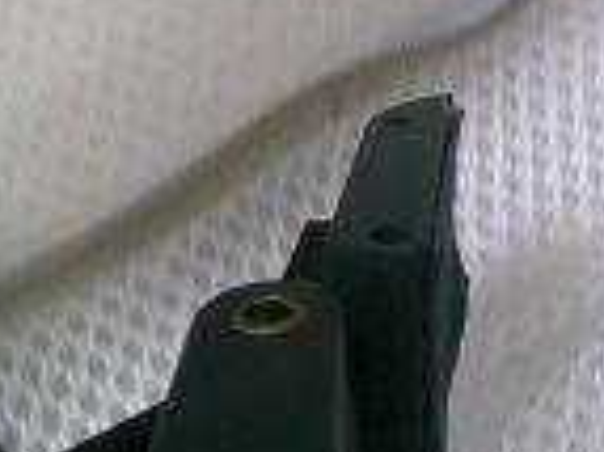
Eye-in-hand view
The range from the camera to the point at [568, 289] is 5.0 inches.
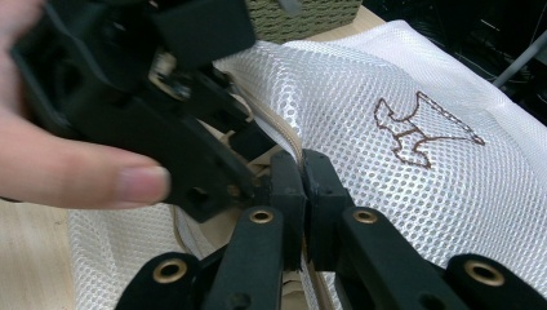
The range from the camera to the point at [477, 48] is 64.1 inches.
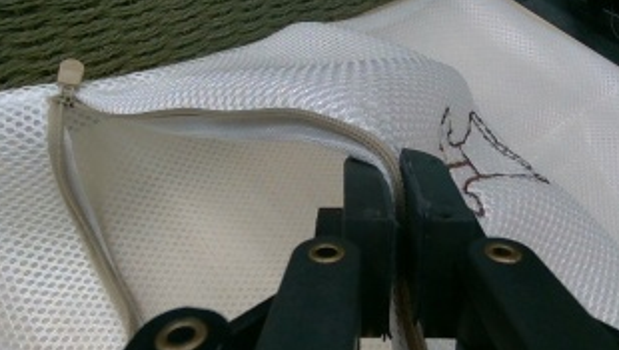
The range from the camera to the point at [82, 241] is 9.7 inches.
